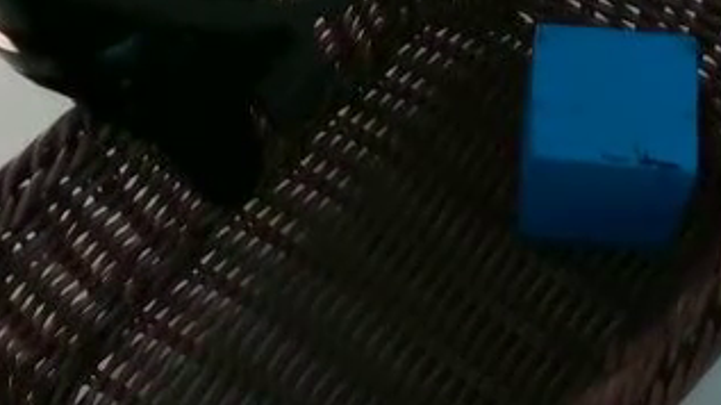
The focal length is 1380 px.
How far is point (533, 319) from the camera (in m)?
0.446
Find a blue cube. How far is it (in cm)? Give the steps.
Pixel: (612, 144)
Edges: (603, 244), (619, 31)
Size in pixels = √((619 - 603)² + (244 - 31)²) = 214 px
Actual size ≈ 6.7 cm
Distance = focal length × actual size / size in pixels = 1380 × 6.7 / 214 = 43.2 cm
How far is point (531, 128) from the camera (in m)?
0.411
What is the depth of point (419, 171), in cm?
47.2
